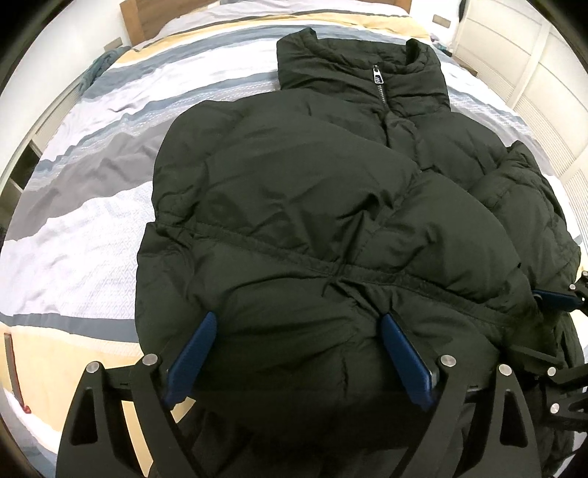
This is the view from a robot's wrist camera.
<question>is pixel (439, 363) further away than 4 cm from cam
(yes/no)</question>
<answer>Yes.</answer>
<question>What is the distance between the camera and pixel (371, 149)? Tell me briefly.</question>
<answer>It's about 12.8 cm away.</answer>
<question>What is the depth value of pixel (424, 323)? Tell me briefly.</question>
<answer>Depth: 10.0 cm.</answer>
<question>Along the viewing direction, how far away is pixel (175, 291)? Tell me briefly.</question>
<answer>Estimated at 11.8 cm.</answer>
<question>How far does the camera sit from pixel (197, 83)? Tell me briefly.</question>
<answer>About 34.7 cm from the camera.</answer>
<question>Work out how far pixel (168, 257) is from the camera's viewpoint. Tell me briefly.</question>
<answer>It's roughly 13.0 cm from the lens.</answer>
<question>How far away does pixel (280, 210) sit from the point where this was shot? Tell me briefly.</question>
<answer>About 11.7 cm.</answer>
